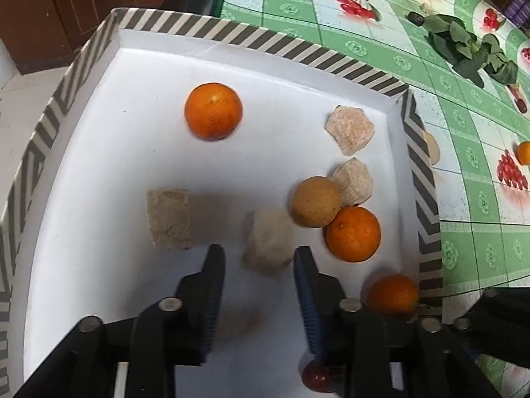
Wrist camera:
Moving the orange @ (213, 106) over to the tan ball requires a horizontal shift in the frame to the right.
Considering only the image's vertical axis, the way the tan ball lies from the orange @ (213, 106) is down.
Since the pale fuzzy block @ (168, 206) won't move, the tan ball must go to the left in the image to meet it.
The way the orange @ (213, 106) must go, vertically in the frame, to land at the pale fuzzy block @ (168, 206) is down.
